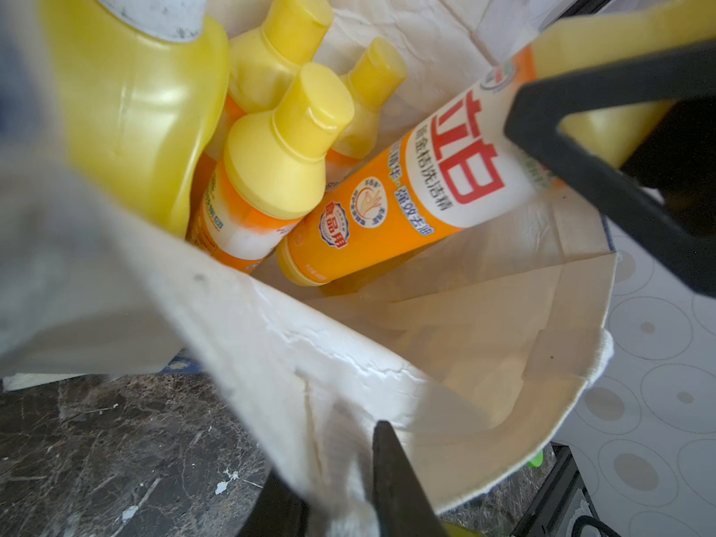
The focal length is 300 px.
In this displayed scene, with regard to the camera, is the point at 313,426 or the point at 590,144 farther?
the point at 590,144

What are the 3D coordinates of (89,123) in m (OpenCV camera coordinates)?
(-0.087, -0.044, 0.091)

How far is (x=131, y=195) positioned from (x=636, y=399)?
2.634 feet

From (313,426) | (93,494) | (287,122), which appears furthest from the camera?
(93,494)

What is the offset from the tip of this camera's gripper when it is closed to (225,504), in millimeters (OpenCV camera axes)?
(-104, 133, 147)

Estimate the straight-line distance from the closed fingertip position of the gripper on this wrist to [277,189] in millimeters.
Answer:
98

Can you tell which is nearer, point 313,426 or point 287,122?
point 313,426

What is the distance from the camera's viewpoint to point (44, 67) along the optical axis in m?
0.08

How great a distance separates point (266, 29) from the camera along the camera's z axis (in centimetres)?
14.5

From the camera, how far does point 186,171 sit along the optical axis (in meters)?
0.11

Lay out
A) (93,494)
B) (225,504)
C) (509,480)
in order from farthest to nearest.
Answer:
(509,480), (225,504), (93,494)

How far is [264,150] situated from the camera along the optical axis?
0.13 meters

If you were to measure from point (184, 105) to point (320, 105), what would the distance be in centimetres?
4.9

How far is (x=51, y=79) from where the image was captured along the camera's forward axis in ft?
0.27

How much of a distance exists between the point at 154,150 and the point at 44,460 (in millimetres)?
225

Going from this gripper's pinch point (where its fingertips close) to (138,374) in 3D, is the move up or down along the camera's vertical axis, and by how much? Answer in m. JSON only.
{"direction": "down", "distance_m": 0.031}

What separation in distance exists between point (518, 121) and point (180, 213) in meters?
0.13

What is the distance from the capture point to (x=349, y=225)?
173 millimetres

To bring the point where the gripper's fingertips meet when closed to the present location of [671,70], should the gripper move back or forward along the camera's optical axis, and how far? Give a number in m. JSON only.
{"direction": "back", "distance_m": 0.017}

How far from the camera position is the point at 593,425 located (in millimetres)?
630

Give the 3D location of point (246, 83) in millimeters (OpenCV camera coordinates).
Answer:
(-57, -88, 150)

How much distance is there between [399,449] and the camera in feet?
0.26

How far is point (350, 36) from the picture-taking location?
19.1 centimetres

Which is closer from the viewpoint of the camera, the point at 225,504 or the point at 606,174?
the point at 606,174

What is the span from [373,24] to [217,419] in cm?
31.0

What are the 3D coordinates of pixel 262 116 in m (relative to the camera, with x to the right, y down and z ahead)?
(-0.043, -0.064, 0.133)

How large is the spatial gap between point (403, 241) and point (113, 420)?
9.72 inches
